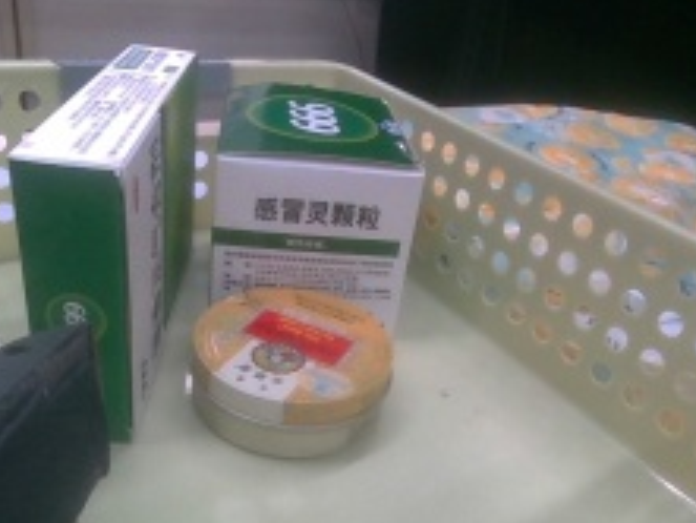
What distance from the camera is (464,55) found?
4.924 ft

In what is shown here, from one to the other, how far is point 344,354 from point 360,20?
177.7 cm

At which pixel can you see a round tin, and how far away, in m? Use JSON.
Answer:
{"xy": [291, 370], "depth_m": 0.225}

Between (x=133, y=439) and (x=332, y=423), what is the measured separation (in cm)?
6.4

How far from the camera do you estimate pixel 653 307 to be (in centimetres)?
23.5

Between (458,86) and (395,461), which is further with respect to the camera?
(458,86)

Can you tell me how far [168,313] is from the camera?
266 mm

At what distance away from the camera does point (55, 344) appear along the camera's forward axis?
82mm

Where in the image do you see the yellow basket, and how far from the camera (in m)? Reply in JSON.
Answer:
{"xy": [562, 259], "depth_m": 0.265}

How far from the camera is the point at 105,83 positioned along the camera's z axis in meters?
0.24

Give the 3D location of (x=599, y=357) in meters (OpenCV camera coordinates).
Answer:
(0.095, 0.036, 0.255)

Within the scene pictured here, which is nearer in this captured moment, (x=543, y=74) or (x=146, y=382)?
(x=146, y=382)

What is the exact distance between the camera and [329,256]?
0.27 metres

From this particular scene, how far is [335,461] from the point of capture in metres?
0.22

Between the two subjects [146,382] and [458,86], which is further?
[458,86]

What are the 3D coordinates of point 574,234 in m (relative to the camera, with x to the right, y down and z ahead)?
(0.085, -0.010, 0.258)

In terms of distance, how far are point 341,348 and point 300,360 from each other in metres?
0.02

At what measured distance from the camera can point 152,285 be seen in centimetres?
22.4

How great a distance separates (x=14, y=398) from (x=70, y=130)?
137 mm
